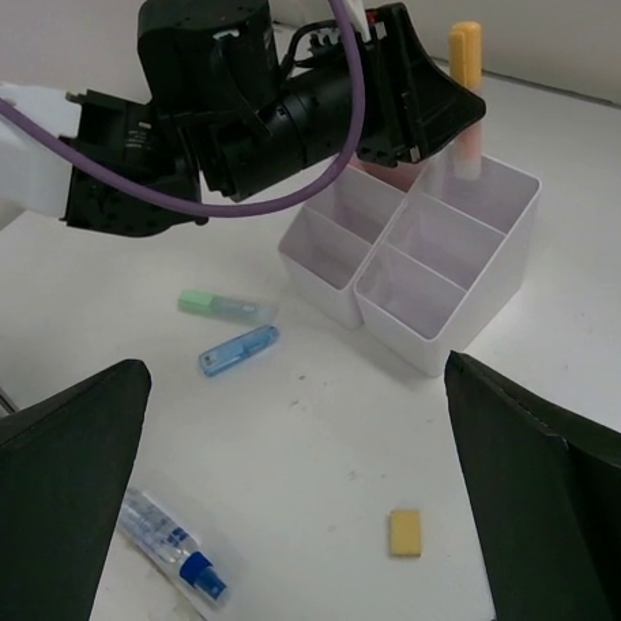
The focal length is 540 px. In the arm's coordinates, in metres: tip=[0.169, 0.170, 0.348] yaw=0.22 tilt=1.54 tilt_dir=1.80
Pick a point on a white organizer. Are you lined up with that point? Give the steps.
White organizer: pixel (418, 266)
Going straight down, the gripper lands at: (405, 585)
Error right in the picture ≈ 0.044 m
Error up in the picture ≈ 0.229 m
Picture right, in the arm's axes = (cos(yaw), sin(yaw)) = (cos(0.22), sin(0.22)) = (0.976, 0.218)
Picture up, in the arm's axes = (-sin(yaw), cos(yaw)) = (-0.218, 0.976)
Move = error right × picture right + error up × picture up = 0.044 × (0.976, 0.218) + 0.229 × (-0.218, 0.976) = (-0.007, 0.233) m
Target = tip + move = (0.169, 0.170) + (-0.007, 0.233) = (0.162, 0.403) m
Distance to move = √((-0.007)² + 0.233²) = 0.233 m
Lined up (within 0.02 m)? 0.233 ≥ 0.02, so no
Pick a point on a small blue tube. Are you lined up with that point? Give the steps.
Small blue tube: pixel (244, 347)
Going straight down, the gripper lands at: (405, 585)
Error right in the picture ≈ -0.137 m
Error up in the picture ≈ 0.220 m
Picture right, in the arm's axes = (cos(yaw), sin(yaw)) = (cos(0.22), sin(0.22)) = (0.976, 0.218)
Picture up, in the arm's axes = (-sin(yaw), cos(yaw)) = (-0.218, 0.976)
Move = error right × picture right + error up × picture up = -0.137 × (0.976, 0.218) + 0.220 × (-0.218, 0.976) = (-0.182, 0.185) m
Target = tip + move = (0.169, 0.170) + (-0.182, 0.185) = (-0.013, 0.355) m
Distance to move = √((-0.182)² + 0.185²) = 0.260 m
Lined up (within 0.02 m)? 0.260 ≥ 0.02, so no
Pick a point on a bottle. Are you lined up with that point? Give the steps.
Bottle: pixel (168, 545)
Going straight down, the gripper lands at: (405, 585)
Error right in the picture ≈ -0.189 m
Error up in the picture ≈ 0.034 m
Picture right, in the arm's axes = (cos(yaw), sin(yaw)) = (cos(0.22), sin(0.22)) = (0.976, 0.218)
Picture up, in the arm's axes = (-sin(yaw), cos(yaw)) = (-0.218, 0.976)
Move = error right × picture right + error up × picture up = -0.189 × (0.976, 0.218) + 0.034 × (-0.218, 0.976) = (-0.192, -0.008) m
Target = tip + move = (0.169, 0.170) + (-0.192, -0.008) = (-0.023, 0.162) m
Distance to move = √((-0.192)² + (-0.008)²) = 0.192 m
Lined up (within 0.02 m)? 0.192 ≥ 0.02, so no
